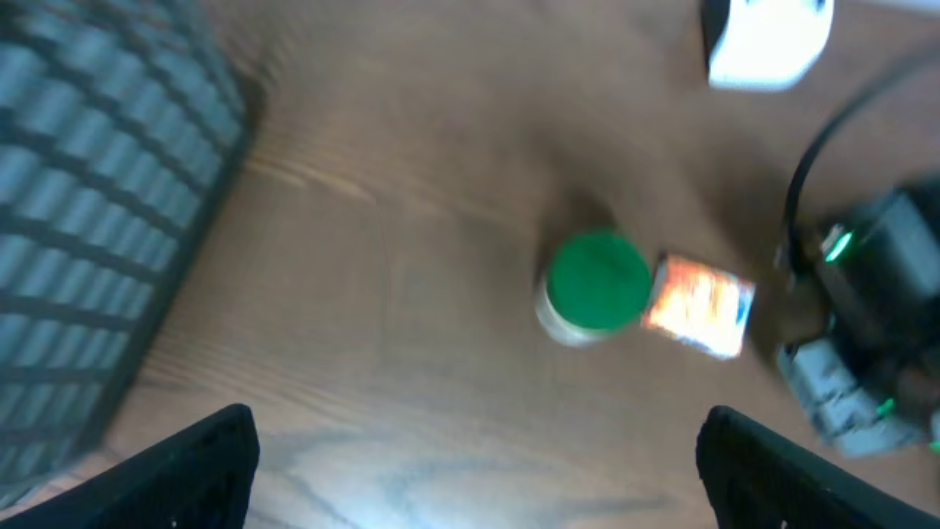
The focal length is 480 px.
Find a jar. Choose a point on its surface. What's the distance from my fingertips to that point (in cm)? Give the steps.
Where the fingertips would meet: at (469, 433), depth ≈ 9.5 cm
Jar: at (595, 287), depth ≈ 31.1 cm
Ahead = object depth - fingertip depth = 31.1 - 9.5 = 21.6 cm
Right of the fingertips ≈ 8.0 cm
Down from the fingertips ≈ -1.9 cm
Distance = sqrt(ahead^2 + right^2 + down^2) = sqrt(21.6^2 + 8.0^2 + (-1.9)^2) = 23.1 cm
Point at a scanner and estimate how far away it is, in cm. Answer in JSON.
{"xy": [767, 37], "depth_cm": 40.5}
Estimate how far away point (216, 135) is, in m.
0.35
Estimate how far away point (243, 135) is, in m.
0.40
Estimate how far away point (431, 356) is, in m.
0.38
